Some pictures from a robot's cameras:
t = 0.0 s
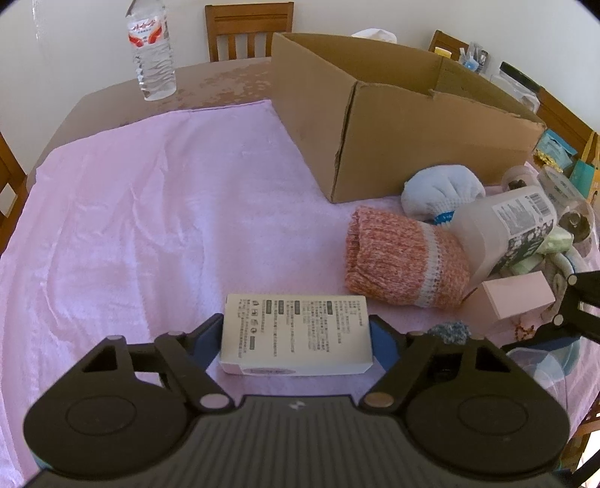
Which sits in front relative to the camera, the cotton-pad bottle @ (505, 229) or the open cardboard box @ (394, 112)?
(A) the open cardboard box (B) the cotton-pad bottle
(B)
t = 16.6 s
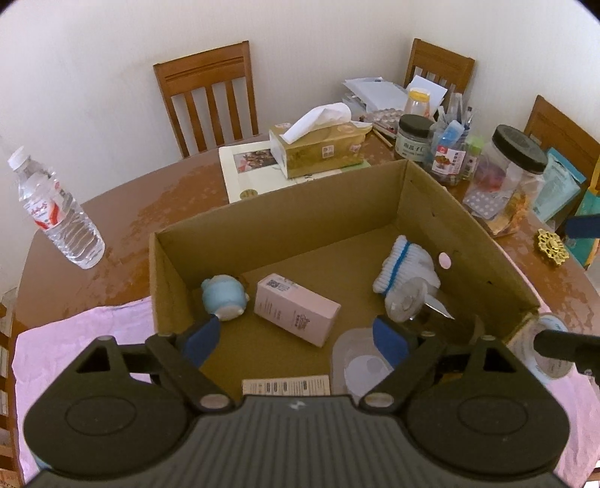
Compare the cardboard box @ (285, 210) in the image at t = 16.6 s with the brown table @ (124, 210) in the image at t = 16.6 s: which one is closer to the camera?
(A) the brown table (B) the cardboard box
(B)
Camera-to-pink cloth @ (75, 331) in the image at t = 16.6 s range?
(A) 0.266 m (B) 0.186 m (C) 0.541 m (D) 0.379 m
(A)
